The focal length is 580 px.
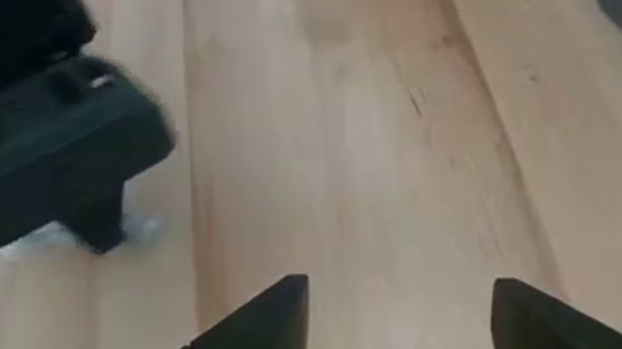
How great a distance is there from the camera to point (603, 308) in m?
0.185

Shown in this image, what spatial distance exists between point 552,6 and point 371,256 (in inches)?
5.37

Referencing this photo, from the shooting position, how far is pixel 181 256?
253mm

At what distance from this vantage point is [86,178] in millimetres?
158

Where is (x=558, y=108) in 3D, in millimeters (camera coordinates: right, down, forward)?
(98, -26, 225)

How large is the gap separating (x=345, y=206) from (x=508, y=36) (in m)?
0.103

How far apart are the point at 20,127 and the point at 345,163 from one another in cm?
12.7

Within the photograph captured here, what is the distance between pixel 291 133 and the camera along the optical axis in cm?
26.5

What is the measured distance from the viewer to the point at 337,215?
0.236 meters

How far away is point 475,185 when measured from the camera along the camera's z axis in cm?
22.2

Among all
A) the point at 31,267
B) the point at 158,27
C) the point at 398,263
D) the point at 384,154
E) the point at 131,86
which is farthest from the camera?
the point at 158,27

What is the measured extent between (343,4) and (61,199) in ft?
0.596

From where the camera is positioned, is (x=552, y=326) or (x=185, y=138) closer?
(x=552, y=326)

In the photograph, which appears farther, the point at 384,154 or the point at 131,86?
the point at 384,154

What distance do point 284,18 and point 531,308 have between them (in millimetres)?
242

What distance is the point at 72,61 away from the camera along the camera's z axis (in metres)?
0.182

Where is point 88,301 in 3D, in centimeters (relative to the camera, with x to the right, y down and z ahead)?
(-9.6, 5.5, 25.8)

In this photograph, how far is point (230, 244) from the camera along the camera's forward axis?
0.247 m

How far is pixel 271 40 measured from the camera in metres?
0.298

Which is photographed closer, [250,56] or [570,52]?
[570,52]

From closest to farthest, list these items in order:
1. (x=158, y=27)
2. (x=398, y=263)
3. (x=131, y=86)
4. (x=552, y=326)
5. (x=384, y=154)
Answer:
(x=552, y=326) → (x=131, y=86) → (x=398, y=263) → (x=384, y=154) → (x=158, y=27)

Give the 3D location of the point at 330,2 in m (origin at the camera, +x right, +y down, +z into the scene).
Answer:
(0.011, -0.086, 0.296)

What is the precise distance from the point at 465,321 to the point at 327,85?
0.126m
